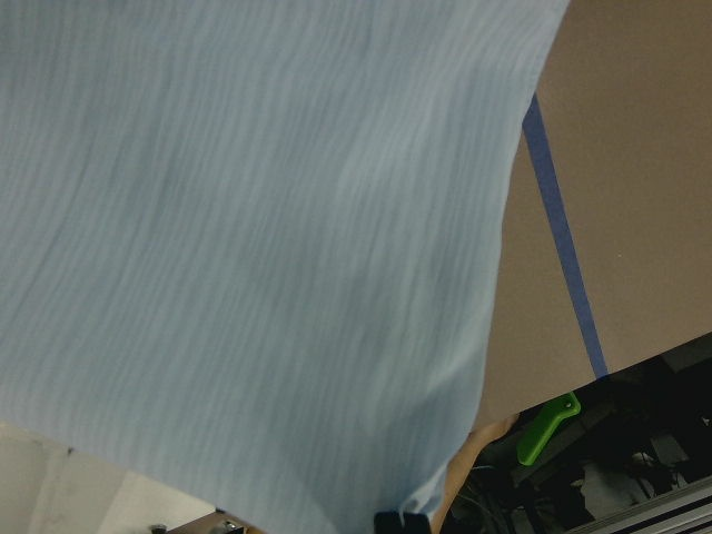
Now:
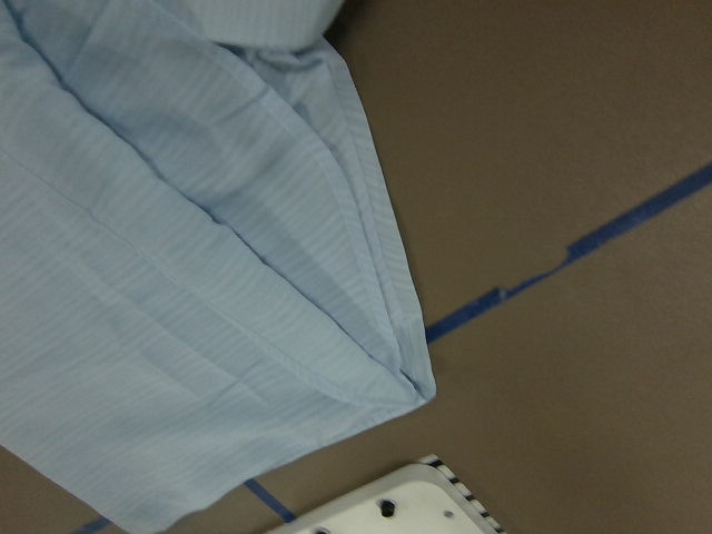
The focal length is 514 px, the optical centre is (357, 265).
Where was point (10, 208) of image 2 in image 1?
out of view
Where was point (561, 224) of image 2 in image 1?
out of view
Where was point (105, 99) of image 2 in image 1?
out of view
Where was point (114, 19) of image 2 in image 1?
out of view
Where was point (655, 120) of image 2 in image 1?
out of view
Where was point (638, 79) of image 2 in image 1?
out of view
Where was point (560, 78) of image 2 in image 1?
out of view
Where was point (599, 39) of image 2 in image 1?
out of view
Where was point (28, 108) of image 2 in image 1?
out of view
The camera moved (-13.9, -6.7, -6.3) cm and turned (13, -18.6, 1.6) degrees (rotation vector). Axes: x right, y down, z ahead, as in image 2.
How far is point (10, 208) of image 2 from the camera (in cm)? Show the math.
Same point in image 1: out of view, so can't triangulate
Depth ≈ 29.1 cm
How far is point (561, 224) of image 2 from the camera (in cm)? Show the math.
Same point in image 1: out of view, so can't triangulate
Depth ≈ 27.1 cm
